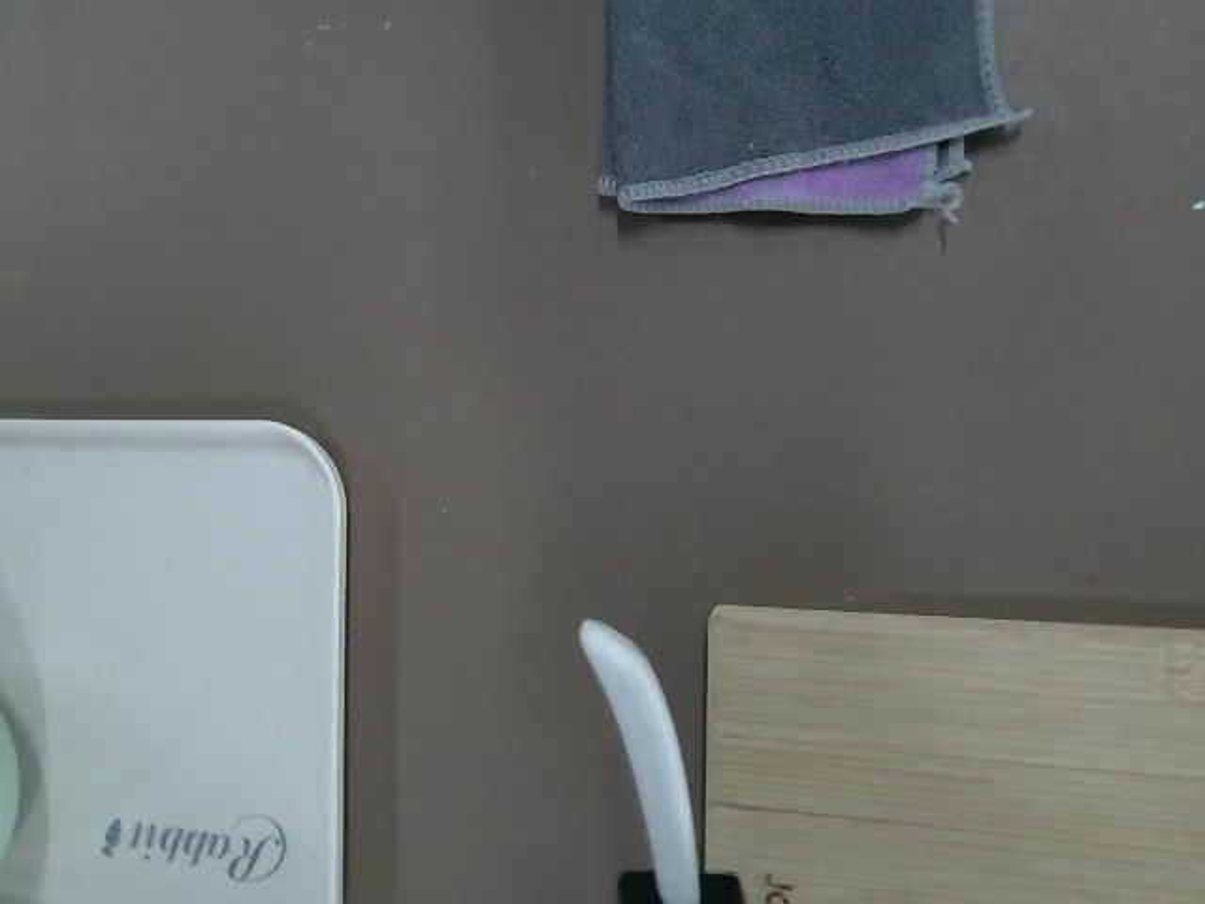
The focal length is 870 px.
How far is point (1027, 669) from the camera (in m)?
0.27
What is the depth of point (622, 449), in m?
0.32
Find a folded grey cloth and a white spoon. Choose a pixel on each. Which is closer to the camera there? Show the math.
Folded grey cloth: pixel (789, 93), depth ≈ 29.4 cm
White spoon: pixel (641, 752), depth ≈ 18.6 cm
Comparison: 18.6 < 29.4
Answer: white spoon
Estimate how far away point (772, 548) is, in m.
0.30
